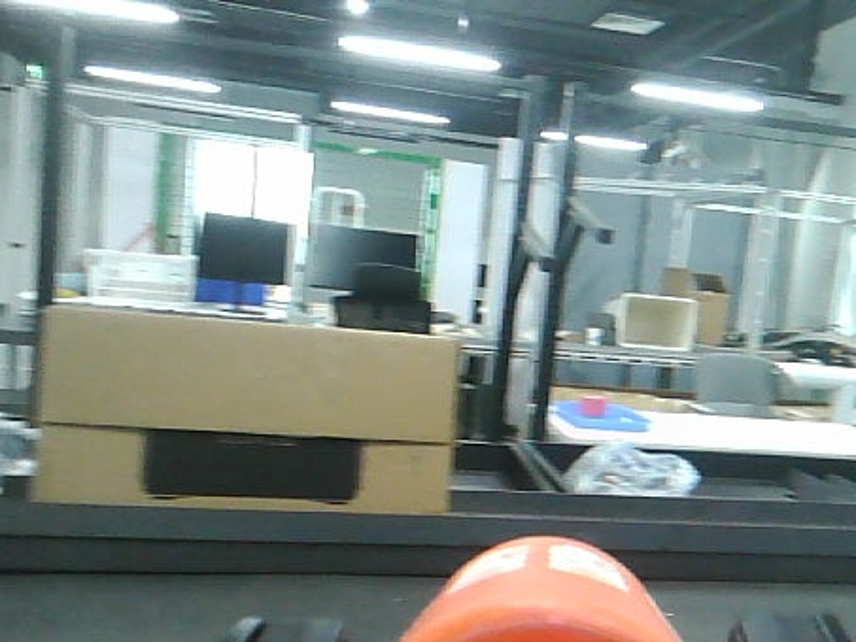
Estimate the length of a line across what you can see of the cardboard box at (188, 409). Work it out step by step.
Actual size ~ 47.4 cm
Endpoints: (41, 402), (454, 423)
Size in the image = sqrt((454 - 41)**2 + (423 - 402)**2) = 414 px
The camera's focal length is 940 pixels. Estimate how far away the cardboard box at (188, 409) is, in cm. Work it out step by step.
Depth = focal length * actual size / size in the image = 940 * 47.4 / 414 = 107.6 cm
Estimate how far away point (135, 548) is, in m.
1.034
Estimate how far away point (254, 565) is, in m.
1.070
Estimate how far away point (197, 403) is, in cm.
110.1
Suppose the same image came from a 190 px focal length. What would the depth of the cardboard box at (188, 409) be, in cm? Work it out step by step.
Depth = focal length * actual size / size in the image = 190 * 47.4 / 414 = 21.8 cm
